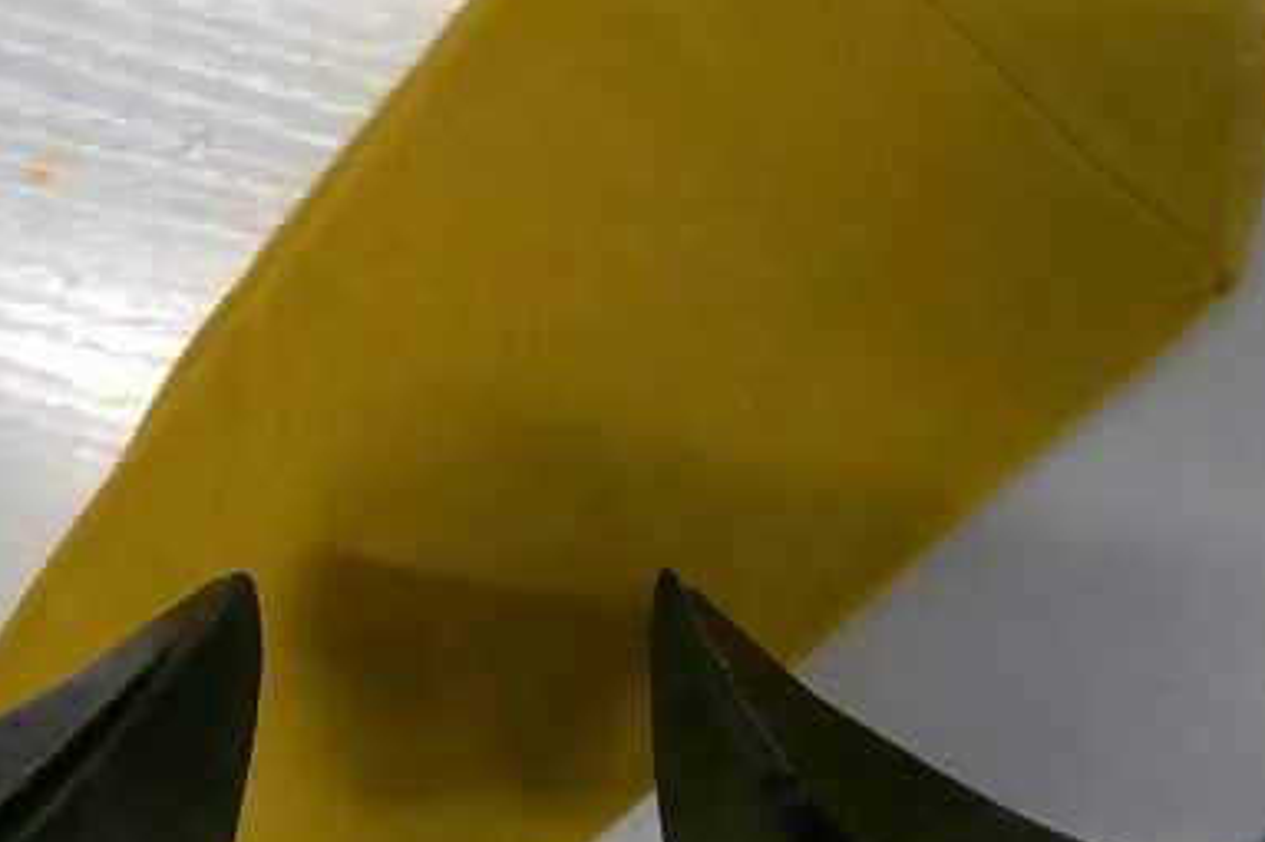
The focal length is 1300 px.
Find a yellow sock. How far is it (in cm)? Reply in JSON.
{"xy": [847, 133], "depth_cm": 14.5}
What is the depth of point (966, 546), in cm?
16.1
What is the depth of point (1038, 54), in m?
0.140
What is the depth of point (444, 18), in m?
0.153
